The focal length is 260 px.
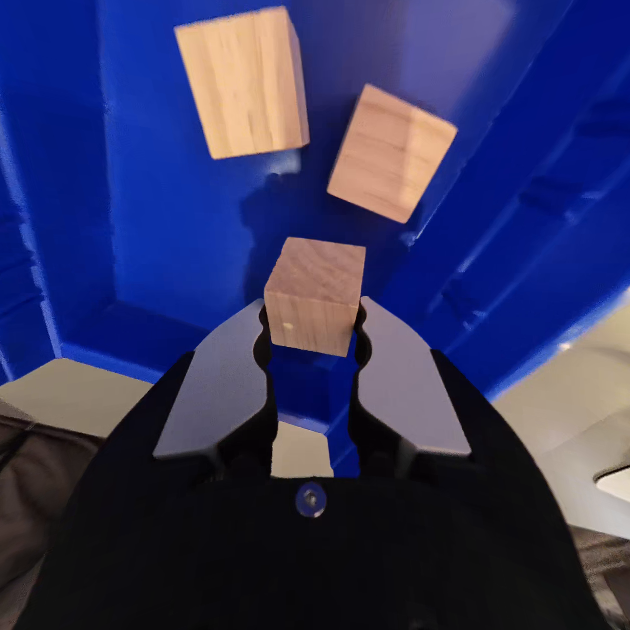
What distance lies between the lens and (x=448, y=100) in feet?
0.408

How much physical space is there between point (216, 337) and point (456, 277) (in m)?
0.107

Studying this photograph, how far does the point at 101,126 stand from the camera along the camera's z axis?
0.137 m

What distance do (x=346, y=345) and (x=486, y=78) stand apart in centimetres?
13.6

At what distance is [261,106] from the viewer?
0.100 m

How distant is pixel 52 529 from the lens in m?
0.316

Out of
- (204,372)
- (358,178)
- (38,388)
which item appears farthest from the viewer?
(38,388)

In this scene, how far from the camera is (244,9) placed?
0.112 m

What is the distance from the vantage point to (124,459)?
60 mm

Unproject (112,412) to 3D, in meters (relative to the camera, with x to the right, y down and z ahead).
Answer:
(-0.235, 0.113, 0.306)

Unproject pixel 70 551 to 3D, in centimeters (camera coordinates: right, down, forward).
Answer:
(-4.3, 4.2, 4.7)

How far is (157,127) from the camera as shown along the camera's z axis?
0.456 feet

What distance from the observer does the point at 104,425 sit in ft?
1.067

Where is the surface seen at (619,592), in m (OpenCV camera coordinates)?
(2.799, 2.543, 2.426)

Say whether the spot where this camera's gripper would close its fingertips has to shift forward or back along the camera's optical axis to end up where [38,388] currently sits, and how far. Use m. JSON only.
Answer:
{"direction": "forward", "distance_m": 0.143}

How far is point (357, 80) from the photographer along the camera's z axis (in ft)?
0.403

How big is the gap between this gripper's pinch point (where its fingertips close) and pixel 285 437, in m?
0.224

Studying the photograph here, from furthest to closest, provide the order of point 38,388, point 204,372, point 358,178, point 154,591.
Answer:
point 38,388, point 358,178, point 204,372, point 154,591

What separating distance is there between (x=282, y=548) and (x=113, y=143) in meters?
0.197

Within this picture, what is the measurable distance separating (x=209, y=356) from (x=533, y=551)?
0.299ft

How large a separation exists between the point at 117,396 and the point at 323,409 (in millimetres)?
234

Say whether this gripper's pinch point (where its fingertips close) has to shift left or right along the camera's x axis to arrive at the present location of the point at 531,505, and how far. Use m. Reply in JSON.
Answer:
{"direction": "right", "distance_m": 0.044}

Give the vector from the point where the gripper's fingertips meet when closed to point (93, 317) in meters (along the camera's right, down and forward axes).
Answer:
(-0.157, 0.008, 0.043)

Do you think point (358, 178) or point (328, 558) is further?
point (358, 178)

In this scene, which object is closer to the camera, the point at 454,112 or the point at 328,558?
the point at 328,558

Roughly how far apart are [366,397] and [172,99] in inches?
6.55

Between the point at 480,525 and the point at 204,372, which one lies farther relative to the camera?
the point at 204,372
